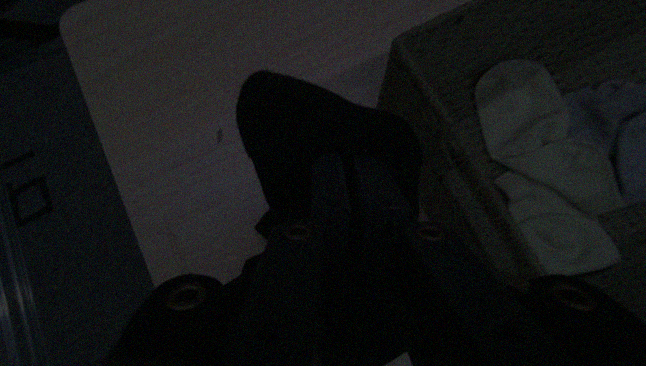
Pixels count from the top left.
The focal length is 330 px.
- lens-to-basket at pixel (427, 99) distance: 21.2 centimeters
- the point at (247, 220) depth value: 31.5 centimeters
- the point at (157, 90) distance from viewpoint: 34.6 centimeters
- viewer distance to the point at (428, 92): 21.0 centimeters
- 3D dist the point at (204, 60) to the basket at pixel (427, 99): 25.1 centimeters
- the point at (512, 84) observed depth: 32.1 centimeters
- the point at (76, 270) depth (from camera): 95.2 centimeters
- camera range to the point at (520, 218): 30.0 centimeters
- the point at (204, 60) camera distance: 35.2 centimeters
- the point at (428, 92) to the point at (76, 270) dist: 112.3 centimeters
